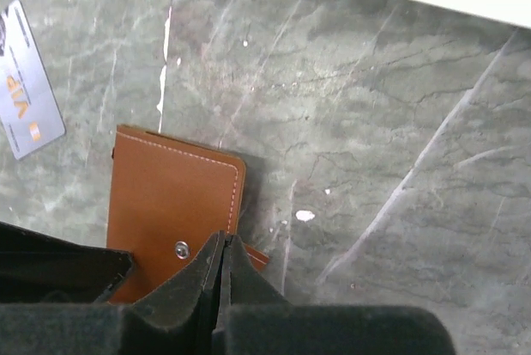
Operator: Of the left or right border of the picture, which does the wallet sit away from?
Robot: right
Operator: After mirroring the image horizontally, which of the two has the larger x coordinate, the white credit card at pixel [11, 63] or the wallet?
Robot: the white credit card
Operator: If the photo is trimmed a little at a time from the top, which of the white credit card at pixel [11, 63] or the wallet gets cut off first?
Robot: the white credit card
